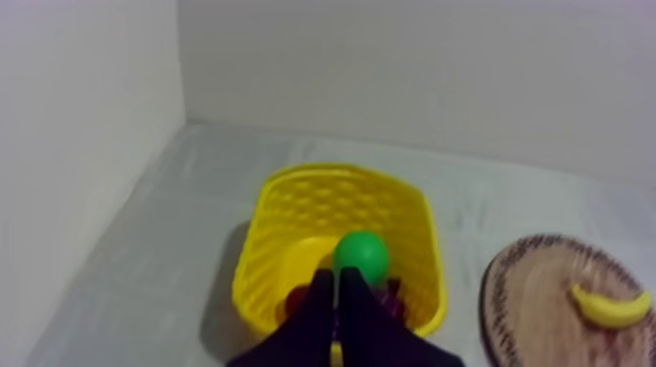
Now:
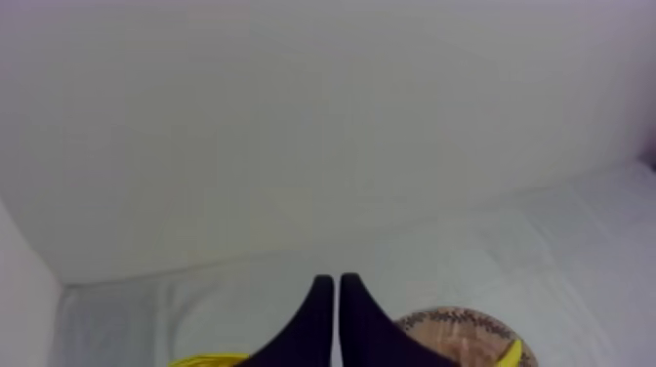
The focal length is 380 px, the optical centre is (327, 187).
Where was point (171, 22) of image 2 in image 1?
out of view
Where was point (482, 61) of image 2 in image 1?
[629, 0]
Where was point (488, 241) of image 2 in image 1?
[611, 190]
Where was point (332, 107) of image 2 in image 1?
out of view
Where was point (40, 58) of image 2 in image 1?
out of view
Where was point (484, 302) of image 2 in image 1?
[605, 234]
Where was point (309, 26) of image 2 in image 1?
out of view
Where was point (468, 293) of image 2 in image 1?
[590, 221]
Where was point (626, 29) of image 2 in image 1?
out of view
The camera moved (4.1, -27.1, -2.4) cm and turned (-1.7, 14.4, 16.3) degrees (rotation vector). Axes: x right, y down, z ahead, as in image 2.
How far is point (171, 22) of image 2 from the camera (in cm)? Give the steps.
Match in image 1: out of view, so can't triangulate
Depth ≈ 43.6 cm
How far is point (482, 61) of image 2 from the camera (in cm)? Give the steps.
Match in image 1: (629, 0)
Lens distortion: too large to triangulate
Depth ≈ 58.5 cm
